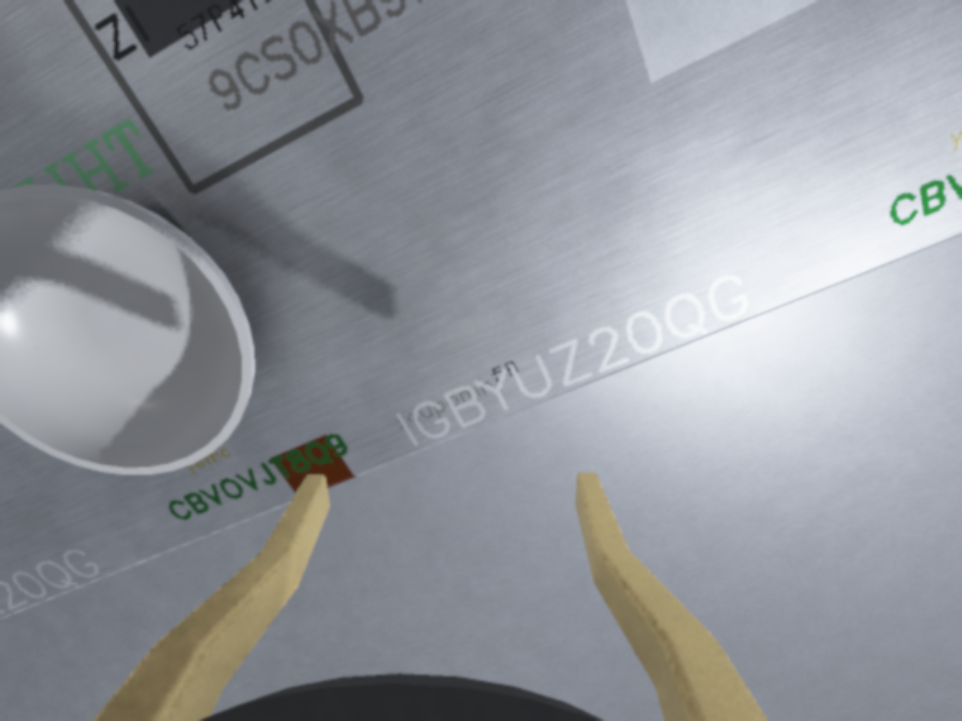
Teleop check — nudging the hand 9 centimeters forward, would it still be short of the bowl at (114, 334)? No.
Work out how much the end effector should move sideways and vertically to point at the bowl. 12.0 centimeters to the left, 2.3 centimeters up.
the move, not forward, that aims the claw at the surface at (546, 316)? 3.0 centimeters to the right, 2.9 centimeters up.
